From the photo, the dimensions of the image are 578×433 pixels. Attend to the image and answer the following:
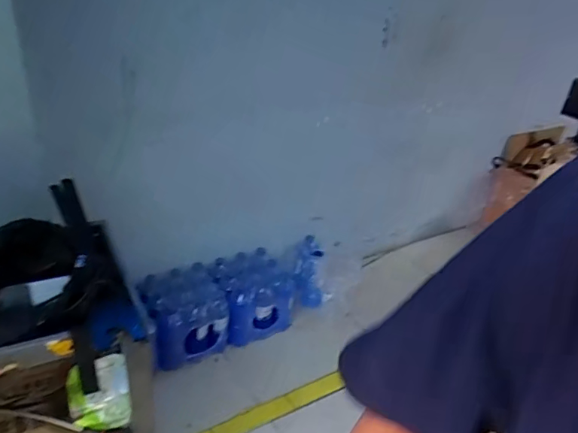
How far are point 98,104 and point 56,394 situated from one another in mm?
964

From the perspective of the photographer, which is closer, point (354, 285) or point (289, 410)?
point (289, 410)

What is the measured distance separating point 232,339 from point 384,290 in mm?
825

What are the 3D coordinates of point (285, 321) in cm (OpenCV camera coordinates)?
(-1.4, 45.1, 207.1)

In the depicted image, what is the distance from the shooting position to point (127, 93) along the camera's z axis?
5.400 feet

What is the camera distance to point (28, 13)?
4.563 ft

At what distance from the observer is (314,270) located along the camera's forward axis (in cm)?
218.4

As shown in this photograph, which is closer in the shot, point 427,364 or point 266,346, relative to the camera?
point 427,364

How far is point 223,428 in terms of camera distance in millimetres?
1629

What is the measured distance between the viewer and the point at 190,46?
1571mm

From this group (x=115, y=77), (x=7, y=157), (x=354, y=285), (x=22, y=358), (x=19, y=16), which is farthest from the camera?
(x=354, y=285)

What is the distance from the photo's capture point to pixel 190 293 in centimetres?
183.9

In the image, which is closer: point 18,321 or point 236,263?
point 18,321

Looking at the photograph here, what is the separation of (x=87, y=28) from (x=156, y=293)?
91.9 centimetres

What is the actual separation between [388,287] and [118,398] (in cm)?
158.4

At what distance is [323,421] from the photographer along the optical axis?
167.6 centimetres

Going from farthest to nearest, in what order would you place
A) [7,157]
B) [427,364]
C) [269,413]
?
1. [269,413]
2. [7,157]
3. [427,364]

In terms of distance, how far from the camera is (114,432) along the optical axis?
1032 millimetres

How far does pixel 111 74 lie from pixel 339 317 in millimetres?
1355

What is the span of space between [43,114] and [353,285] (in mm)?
1455

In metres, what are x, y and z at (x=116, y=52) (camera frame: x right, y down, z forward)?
(-0.516, -0.489, 1.483)

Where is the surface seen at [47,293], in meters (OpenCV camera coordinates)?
(-0.448, 0.144, 0.897)

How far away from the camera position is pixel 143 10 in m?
1.336
